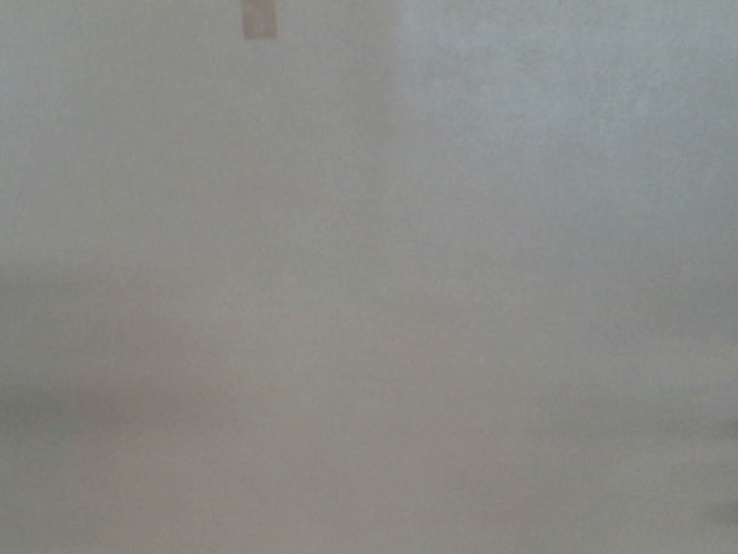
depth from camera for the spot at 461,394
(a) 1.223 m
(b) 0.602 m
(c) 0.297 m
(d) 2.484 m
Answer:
b
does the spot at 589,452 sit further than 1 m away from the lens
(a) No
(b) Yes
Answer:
a
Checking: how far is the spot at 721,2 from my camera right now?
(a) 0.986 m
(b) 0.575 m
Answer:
b
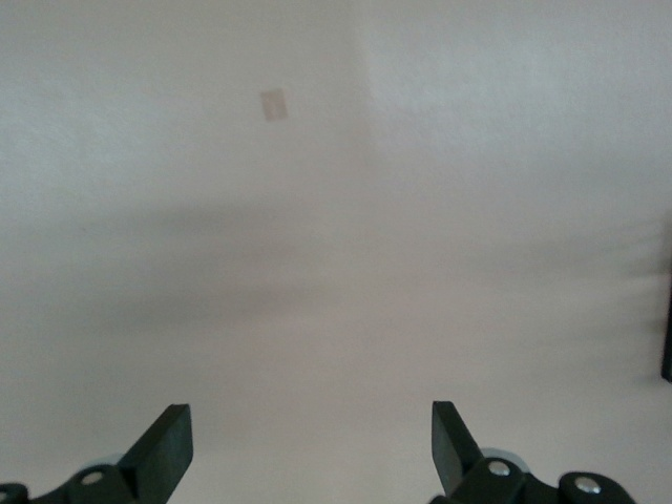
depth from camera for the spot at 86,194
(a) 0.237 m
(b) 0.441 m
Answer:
b
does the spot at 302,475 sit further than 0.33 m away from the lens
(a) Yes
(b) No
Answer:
a
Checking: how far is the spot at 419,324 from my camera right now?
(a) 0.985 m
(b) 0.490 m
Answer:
b
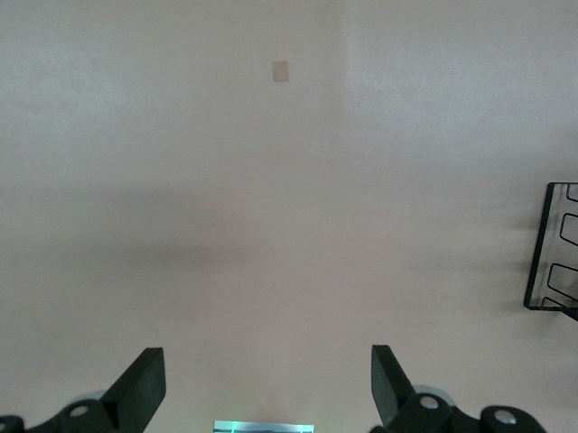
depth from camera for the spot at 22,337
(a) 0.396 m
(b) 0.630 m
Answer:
b
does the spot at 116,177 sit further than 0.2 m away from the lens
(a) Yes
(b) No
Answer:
a
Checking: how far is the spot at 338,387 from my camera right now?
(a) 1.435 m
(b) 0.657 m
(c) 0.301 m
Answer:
b
